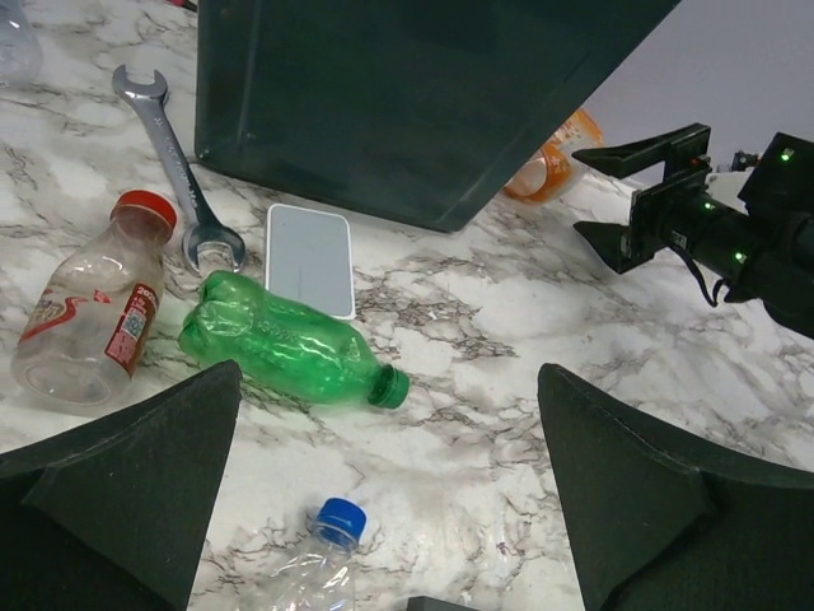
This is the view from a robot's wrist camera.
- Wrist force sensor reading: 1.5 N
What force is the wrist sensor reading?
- 1.5 N
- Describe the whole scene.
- Several plastic bottles, a metal wrench and a flat grey card-like object with a white edge lie on a marble-patterned surface. A large dark container stands behind them, with an orange item partly hidden beside it. Another black robot gripper reaches in from the right, and the dark jaws of the camera's own gripper show at the bottom corners.
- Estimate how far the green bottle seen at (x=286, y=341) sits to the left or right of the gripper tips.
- Left: 7.2 centimeters.
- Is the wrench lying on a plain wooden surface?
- No, the wrench is lying on a white surface with a grey marble pattern.
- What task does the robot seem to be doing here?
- It seems to be picking up or sorting scattered items, perhaps into the dark bin.
